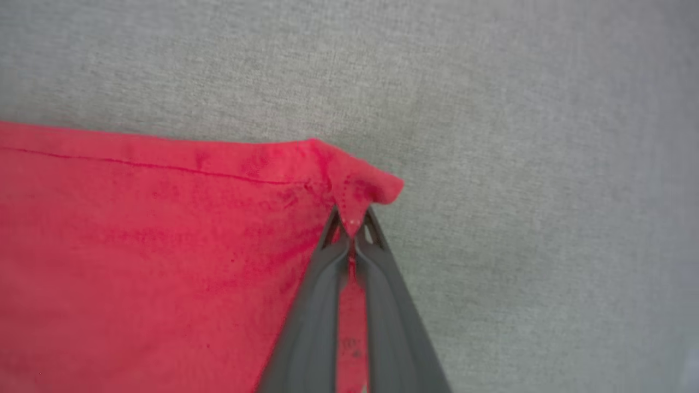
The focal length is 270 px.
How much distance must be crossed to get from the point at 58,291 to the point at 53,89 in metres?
0.096

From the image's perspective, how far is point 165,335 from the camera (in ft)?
0.394

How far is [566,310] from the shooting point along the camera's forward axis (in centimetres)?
14.9

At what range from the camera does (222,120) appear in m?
0.127

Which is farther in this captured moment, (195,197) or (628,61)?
(628,61)

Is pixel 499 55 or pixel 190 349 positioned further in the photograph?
pixel 499 55

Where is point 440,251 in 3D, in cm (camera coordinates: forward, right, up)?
(13.8, 4.8, -2.9)

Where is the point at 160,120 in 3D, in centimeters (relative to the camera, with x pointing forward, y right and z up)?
(12.4, -8.9, 3.5)

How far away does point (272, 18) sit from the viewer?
131mm

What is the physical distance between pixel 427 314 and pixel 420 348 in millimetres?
95

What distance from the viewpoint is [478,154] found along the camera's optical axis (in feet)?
0.459

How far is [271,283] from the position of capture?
0.123 metres

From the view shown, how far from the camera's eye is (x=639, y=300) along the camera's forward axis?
15.7 centimetres

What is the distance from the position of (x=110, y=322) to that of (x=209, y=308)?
0.046 metres

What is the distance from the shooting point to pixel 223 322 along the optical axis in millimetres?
122

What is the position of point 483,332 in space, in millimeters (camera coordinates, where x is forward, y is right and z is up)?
(143, 73, -75)

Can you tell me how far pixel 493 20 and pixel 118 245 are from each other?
0.724 ft

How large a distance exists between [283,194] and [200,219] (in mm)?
39

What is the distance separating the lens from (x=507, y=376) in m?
0.146

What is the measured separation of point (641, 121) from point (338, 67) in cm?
18.6
